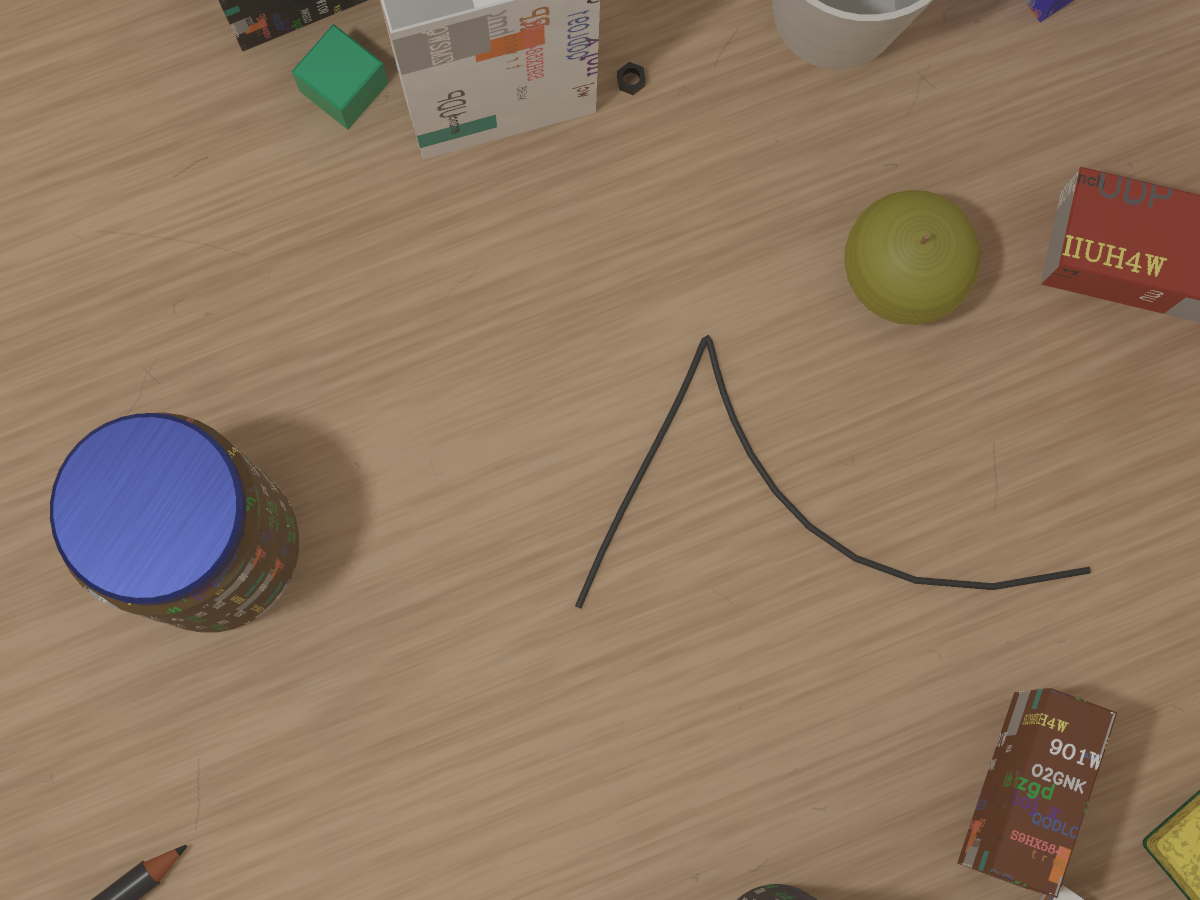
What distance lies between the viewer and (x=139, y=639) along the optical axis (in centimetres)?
90.7

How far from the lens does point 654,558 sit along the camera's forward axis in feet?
3.004

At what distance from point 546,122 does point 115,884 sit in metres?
0.403

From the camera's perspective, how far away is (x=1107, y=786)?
903mm

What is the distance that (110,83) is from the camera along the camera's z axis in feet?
3.105

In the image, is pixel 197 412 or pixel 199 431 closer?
pixel 199 431

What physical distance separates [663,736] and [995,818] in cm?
15.3

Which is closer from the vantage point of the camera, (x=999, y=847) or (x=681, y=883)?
(x=999, y=847)

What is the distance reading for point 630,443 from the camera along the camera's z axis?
0.924m

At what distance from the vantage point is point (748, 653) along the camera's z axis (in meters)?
0.910

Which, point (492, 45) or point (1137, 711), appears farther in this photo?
point (1137, 711)

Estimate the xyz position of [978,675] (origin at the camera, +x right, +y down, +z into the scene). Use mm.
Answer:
(175, 104, 910)

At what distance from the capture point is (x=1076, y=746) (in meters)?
0.835

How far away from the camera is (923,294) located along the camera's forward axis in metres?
0.886

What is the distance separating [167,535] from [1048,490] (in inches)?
16.13

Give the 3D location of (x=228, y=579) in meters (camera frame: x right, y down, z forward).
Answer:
(-0.148, 0.051, 0.783)

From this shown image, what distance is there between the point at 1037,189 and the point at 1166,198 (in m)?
0.065

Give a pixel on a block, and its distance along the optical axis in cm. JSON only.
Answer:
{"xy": [340, 76], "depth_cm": 91.7}
